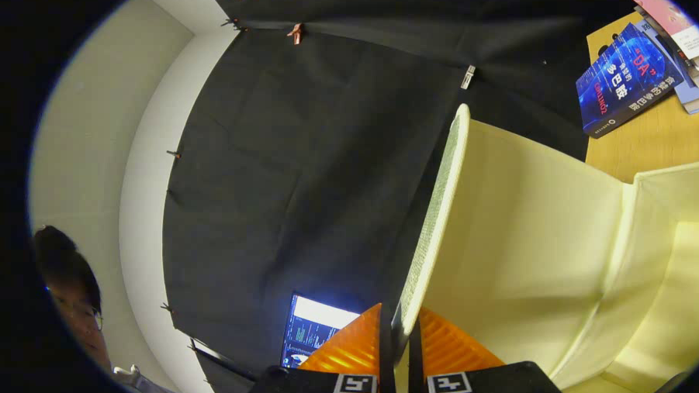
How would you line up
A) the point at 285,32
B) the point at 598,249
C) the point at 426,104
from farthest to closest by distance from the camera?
the point at 285,32, the point at 426,104, the point at 598,249

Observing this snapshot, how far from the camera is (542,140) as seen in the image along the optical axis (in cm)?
73.2

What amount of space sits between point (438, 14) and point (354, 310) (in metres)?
1.231

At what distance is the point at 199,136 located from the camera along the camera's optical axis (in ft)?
3.372

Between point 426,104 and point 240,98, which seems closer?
point 426,104

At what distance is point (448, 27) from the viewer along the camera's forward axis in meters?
0.688

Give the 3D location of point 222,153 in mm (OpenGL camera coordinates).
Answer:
(-560, 212, -994)

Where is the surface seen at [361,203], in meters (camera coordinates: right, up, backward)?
(0.041, -0.027, -0.857)

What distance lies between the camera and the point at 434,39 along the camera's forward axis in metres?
0.757

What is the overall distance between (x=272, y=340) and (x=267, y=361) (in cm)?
19.9

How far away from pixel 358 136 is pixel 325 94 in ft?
0.828

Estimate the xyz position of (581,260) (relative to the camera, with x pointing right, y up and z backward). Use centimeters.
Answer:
(19.3, -6.3, -14.2)

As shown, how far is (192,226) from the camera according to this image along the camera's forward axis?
0.991 meters

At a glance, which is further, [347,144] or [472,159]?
[347,144]

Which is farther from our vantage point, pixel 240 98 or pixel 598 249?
pixel 240 98

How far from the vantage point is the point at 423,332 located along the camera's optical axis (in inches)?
3.93

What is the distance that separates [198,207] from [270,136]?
0.483 metres

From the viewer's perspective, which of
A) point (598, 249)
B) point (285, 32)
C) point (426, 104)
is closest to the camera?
point (598, 249)

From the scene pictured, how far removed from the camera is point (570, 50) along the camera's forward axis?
0.481 m

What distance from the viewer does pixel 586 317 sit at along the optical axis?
131 mm

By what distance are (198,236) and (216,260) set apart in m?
0.151

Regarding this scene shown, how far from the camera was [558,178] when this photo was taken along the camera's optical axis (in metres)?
0.157

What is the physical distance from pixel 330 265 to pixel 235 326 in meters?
0.631
